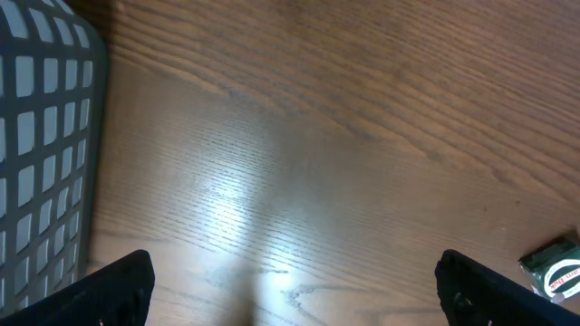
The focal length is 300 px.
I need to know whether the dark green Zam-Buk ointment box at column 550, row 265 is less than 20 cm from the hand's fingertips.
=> no
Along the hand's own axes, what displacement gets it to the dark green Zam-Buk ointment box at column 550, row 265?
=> 30.3 cm to the right, 18.6 cm down, 18.4 cm forward
